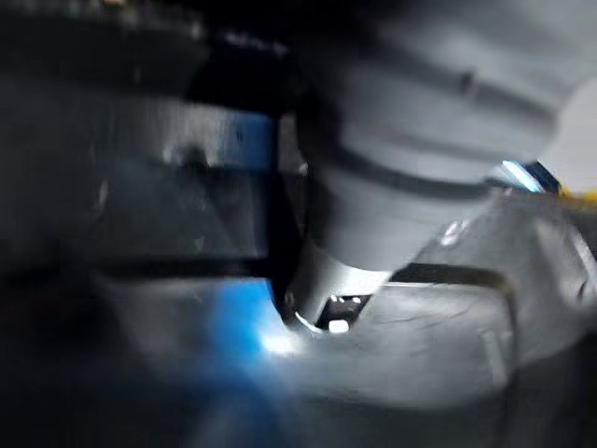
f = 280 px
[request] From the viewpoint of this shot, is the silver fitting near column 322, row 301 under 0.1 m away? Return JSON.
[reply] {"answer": true}
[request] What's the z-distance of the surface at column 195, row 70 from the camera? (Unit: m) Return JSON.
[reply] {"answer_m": 0.090}
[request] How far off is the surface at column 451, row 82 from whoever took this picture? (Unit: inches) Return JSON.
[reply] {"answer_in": 2.5}
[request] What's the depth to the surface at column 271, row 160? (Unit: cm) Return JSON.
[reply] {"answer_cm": 8.8}
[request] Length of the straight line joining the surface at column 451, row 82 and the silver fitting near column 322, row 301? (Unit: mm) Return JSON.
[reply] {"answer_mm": 59}
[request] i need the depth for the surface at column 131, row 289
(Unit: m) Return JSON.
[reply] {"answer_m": 0.078}
